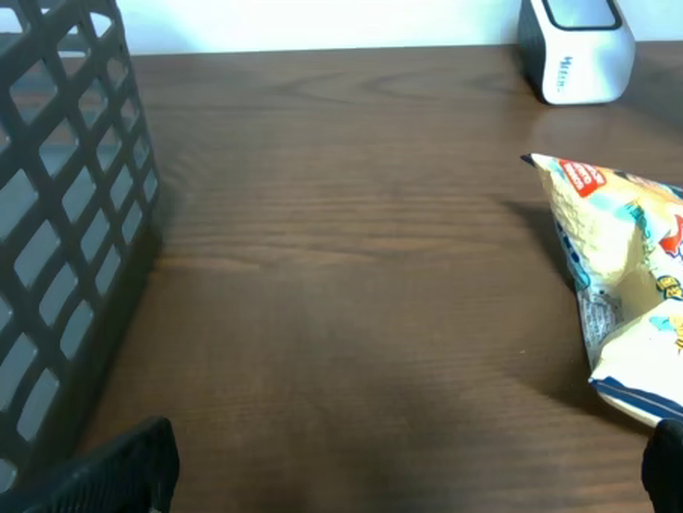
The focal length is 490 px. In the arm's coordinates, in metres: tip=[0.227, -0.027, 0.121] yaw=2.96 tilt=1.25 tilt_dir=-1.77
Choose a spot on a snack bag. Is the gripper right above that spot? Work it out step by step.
Snack bag: at (680, 368)
Going straight down, the gripper lands: below the picture
Gap right in the picture ~ 0.105 m
Gap up in the picture ~ 0.061 m
Picture right, in the arm's axes = (cos(yaw), sin(yaw)) = (cos(2.96), sin(2.96)) = (-0.984, 0.181)
Picture up, in the arm's axes = (-sin(yaw), cos(yaw)) = (-0.181, -0.984)
Move = gap right * picture right + gap up * picture up = 0.105 * (-0.984, 0.181) + 0.061 * (-0.181, -0.984) = (-0.114, -0.041) m
New position = tip + move = (0.227, -0.027) + (-0.114, -0.041) = (0.113, -0.068) m
Length of the move = sqrt((-0.114)**2 + (-0.041)**2) = 0.121 m
Lined up (within 0.02 m)? 0.121 >= 0.02, so no
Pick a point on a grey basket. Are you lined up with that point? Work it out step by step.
Grey basket: at (39, 183)
Going straight down, the gripper lands: below the picture
Gap right in the picture ~ -0.134 m
Gap up in the picture ~ 0.105 m
Picture right, in the arm's axes = (cos(yaw), sin(yaw)) = (cos(2.96), sin(2.96)) = (-0.984, 0.181)
Picture up, in the arm's axes = (-sin(yaw), cos(yaw)) = (-0.181, -0.984)
Move = gap right * picture right + gap up * picture up = -0.134 * (-0.984, 0.181) + 0.105 * (-0.181, -0.984) = (0.113, -0.128) m
New position = tip + move = (0.227, -0.027) + (0.113, -0.128) = (0.340, -0.155) m
Length of the move = sqrt(0.113**2 + (-0.128)**2) = 0.171 m
Lined up (within 0.02 m)? 0.171 >= 0.02, so no
